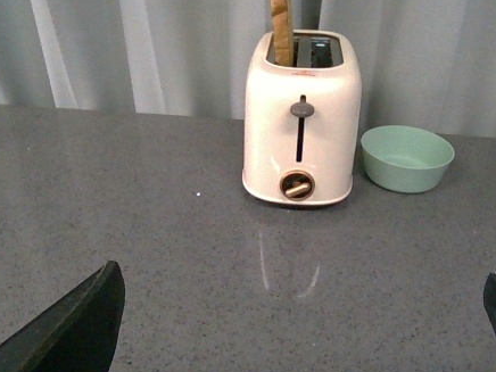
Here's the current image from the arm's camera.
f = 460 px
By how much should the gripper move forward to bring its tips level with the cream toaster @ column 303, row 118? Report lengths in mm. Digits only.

364

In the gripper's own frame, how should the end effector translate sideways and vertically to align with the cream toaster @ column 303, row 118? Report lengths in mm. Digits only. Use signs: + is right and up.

[36, -106]

